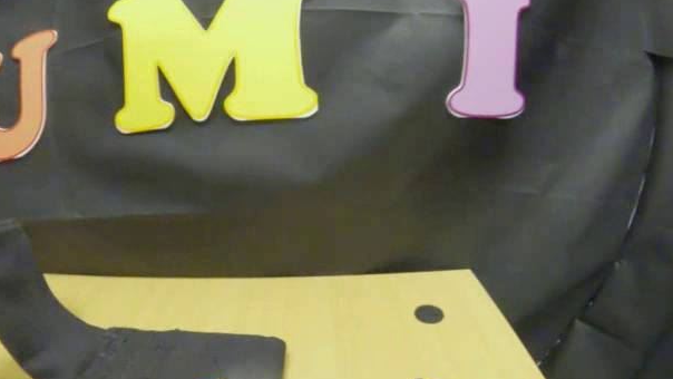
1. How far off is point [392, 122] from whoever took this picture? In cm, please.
around 60.3 centimeters
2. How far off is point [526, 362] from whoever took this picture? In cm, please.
around 42.7 centimeters
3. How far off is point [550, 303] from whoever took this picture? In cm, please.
around 70.6 centimeters
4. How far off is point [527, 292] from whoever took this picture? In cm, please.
around 70.2 centimeters
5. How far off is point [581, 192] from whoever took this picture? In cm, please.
around 62.6 centimeters
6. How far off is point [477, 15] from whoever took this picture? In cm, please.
around 55.4 centimeters
